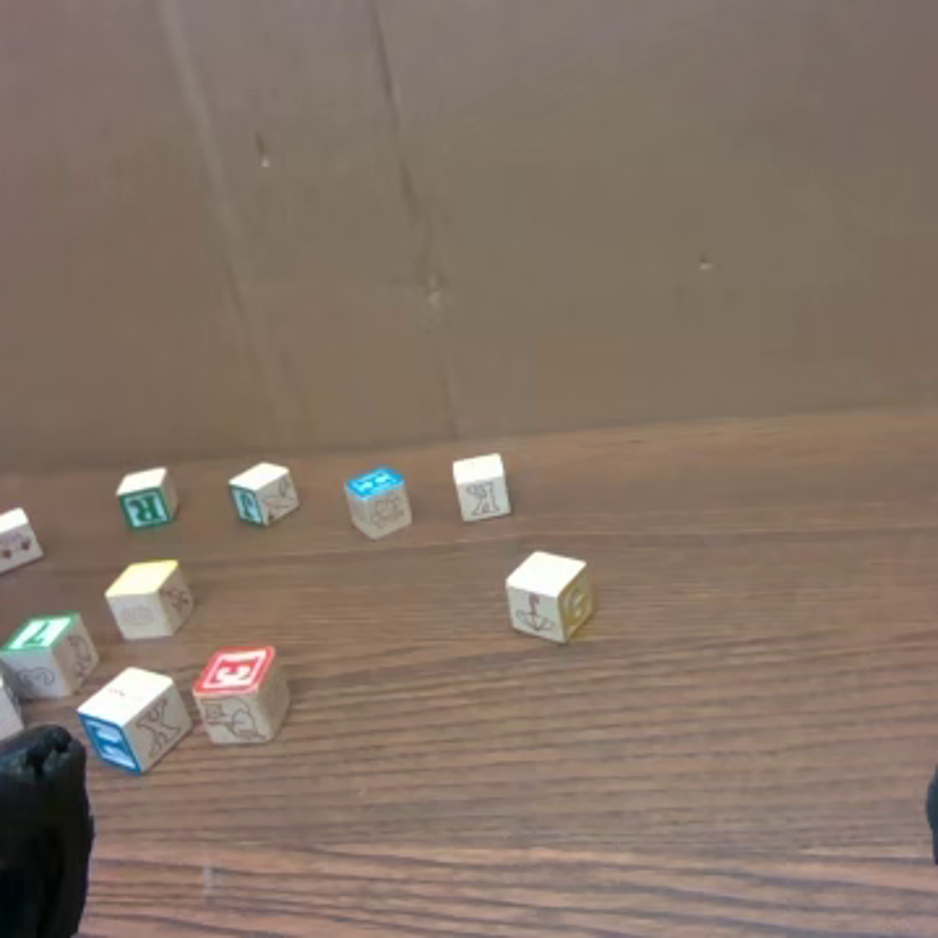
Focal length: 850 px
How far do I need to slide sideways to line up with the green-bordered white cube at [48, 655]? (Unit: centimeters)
24.1 to the left
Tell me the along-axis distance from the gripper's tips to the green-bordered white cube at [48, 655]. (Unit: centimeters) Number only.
26.7
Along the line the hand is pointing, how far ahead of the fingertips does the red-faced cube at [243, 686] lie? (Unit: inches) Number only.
8.7
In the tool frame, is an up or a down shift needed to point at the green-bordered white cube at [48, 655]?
down
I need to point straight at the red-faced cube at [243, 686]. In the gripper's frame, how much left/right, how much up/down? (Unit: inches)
4.9 to the left, then 6.6 down
